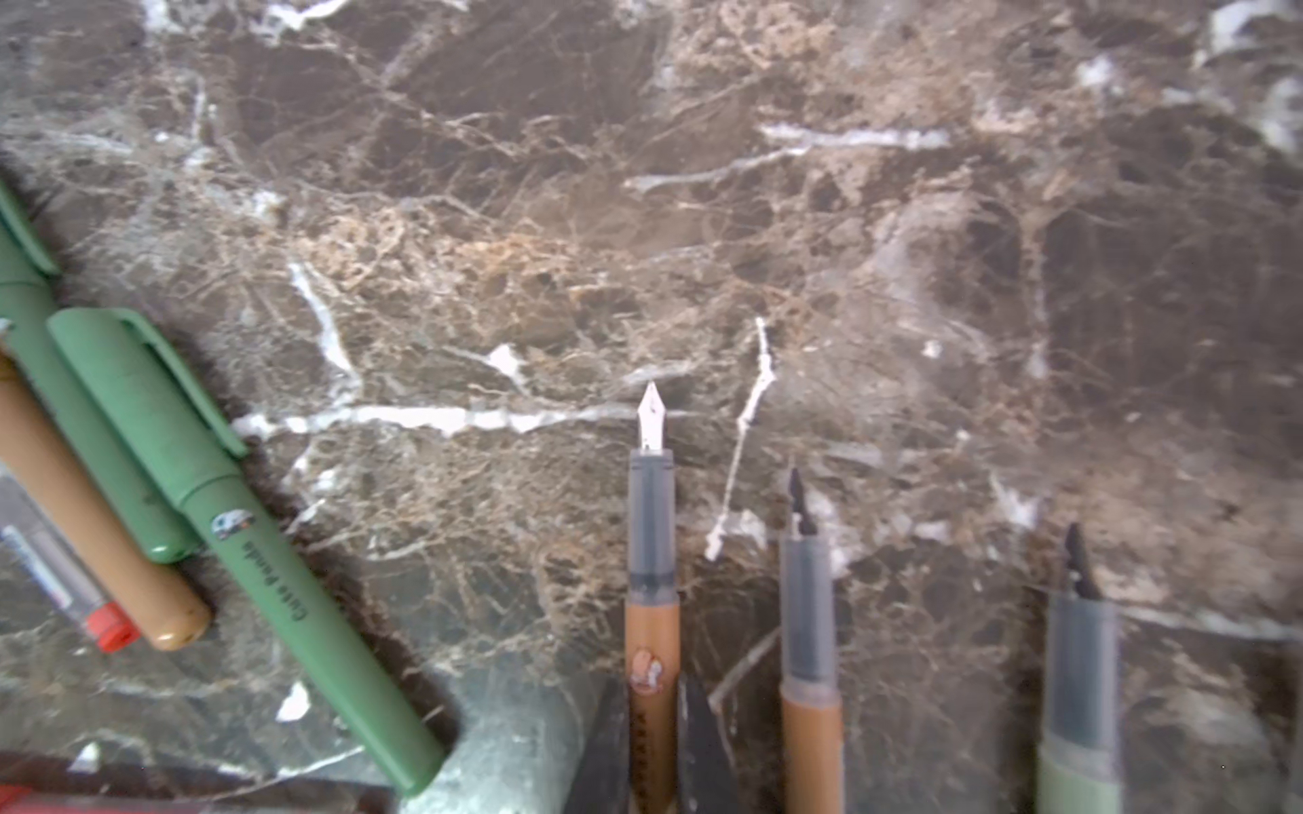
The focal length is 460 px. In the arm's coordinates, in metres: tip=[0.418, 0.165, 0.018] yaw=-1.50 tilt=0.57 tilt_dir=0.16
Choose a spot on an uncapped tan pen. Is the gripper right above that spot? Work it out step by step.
Uncapped tan pen: at (651, 563)
Going straight down, the gripper lands at: (670, 672)
Gap right in the image ~ -0.004 m
Gap up in the image ~ 0.021 m
Image right, in the arm's axes = (cos(yaw), sin(yaw)) = (cos(-1.50), sin(-1.50)) = (0.071, -0.997)
Image up, in the arm's axes = (-sin(yaw), cos(yaw)) = (0.997, 0.071)
Move = gap right * image right + gap up * image up = -0.004 * (0.071, -0.997) + 0.021 * (0.997, 0.071) = (0.021, 0.005) m
Goal = tip + move = (0.418, 0.165) + (0.021, 0.005) = (0.439, 0.170) m
Distance to move = sqrt(0.021**2 + 0.005**2) = 0.022 m
Lined up (within 0.02 m)? 0.022 >= 0.02, so no
